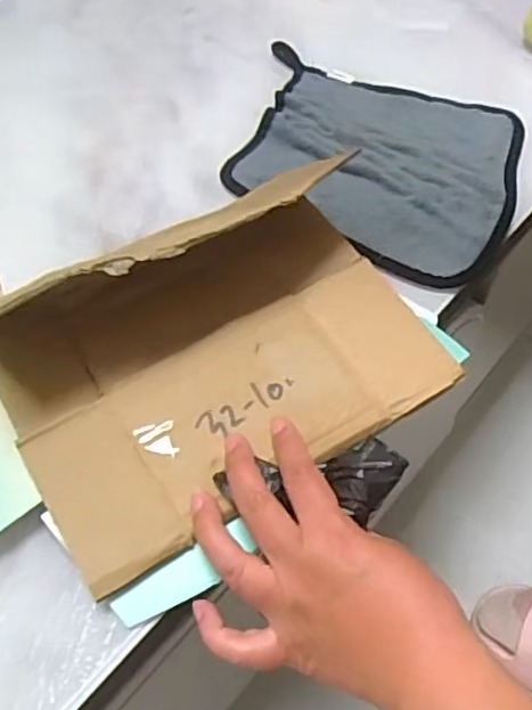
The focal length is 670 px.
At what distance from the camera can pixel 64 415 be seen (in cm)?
37.3

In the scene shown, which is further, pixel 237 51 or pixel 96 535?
pixel 237 51

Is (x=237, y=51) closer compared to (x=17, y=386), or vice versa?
(x=17, y=386)

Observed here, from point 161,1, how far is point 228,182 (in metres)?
0.368

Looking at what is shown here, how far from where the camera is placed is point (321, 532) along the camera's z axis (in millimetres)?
316

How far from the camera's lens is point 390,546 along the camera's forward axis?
0.317 meters

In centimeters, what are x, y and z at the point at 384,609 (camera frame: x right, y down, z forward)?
(5.3, 11.5, 30.1)

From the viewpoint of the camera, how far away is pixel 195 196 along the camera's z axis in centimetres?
56.7

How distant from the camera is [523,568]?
2.661 ft

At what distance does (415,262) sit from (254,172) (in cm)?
16.4

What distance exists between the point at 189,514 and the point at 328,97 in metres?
0.442

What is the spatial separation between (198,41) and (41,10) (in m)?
0.207

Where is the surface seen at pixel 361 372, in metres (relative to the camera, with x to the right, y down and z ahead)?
(0.057, 0.010, 0.400)

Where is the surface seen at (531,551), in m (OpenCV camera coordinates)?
(0.329, 0.243, 0.825)

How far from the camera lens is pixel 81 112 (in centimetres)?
64.6

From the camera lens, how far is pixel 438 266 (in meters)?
0.481

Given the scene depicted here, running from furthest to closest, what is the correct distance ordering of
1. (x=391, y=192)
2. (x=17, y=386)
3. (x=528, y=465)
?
(x=528, y=465)
(x=391, y=192)
(x=17, y=386)

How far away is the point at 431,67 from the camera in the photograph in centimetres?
84.5

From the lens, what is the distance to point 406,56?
84.5cm

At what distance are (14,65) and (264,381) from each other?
0.504 meters

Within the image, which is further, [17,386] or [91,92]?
[91,92]

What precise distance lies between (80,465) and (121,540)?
4.7 centimetres

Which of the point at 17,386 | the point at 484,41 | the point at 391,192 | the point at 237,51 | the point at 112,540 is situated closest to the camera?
the point at 112,540
